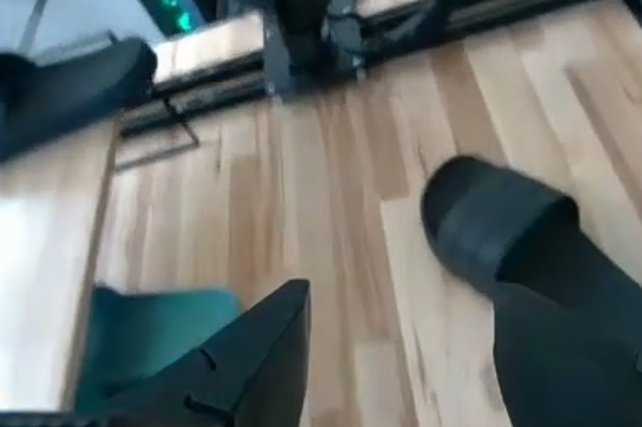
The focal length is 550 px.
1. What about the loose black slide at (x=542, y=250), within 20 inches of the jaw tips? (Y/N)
Y.
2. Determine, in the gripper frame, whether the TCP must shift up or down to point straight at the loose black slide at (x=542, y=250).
Down.
